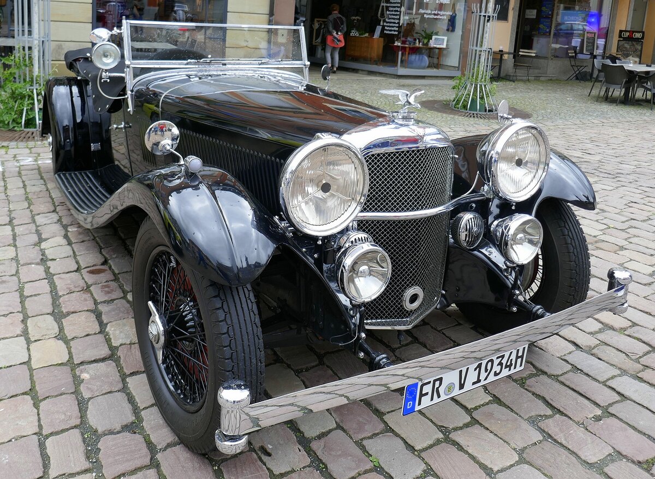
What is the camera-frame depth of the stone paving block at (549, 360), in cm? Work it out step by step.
Opposite edges: (528, 349), (569, 370)
Actual size across the line of sight ≈ 21.5 cm
Size in the image = √((569 - 528)² + (370 - 349)²) = 46 px
Focal length ≈ 610 px
Distance from the camera = focal length × actual size / size in the image = 610 × 21.5 / 46 = 285.1 cm
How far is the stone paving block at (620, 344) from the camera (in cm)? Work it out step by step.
Opposite edges: (599, 333), (642, 354)
Actual size across the line of sight ≈ 24.4 cm
Size in the image = √((642 - 599)² + (354 - 333)²) = 48 px
Distance from the camera = focal length × actual size / size in the image = 610 × 24.4 / 48 = 310.1 cm
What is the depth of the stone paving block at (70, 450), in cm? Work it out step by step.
Opposite edges: (60, 434), (71, 473)
Actual size across the line of sight ≈ 14.2 cm
Size in the image = √((71 - 60)² + (473 - 434)²) = 41 px
Distance from the camera = focal length × actual size / size in the image = 610 × 14.2 / 41 = 211.3 cm
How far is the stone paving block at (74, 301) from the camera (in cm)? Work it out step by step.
Opposite edges: (60, 305), (93, 299)
Actual size across the line of sight ≈ 17.2 cm
Size in the image = √((93 - 60)² + (305 - 299)²) = 34 px
Distance from the camera = focal length × actual size / size in the image = 610 × 17.2 / 34 = 308.6 cm
